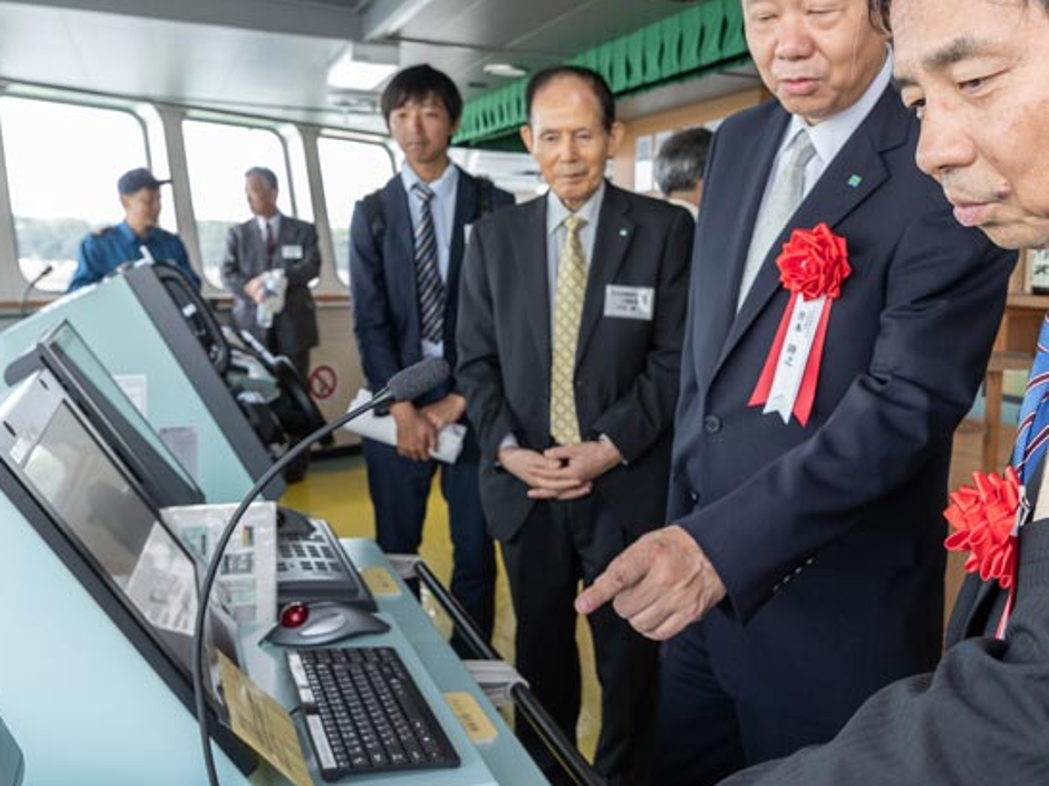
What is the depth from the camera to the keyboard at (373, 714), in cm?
111.4
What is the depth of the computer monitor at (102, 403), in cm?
161.0
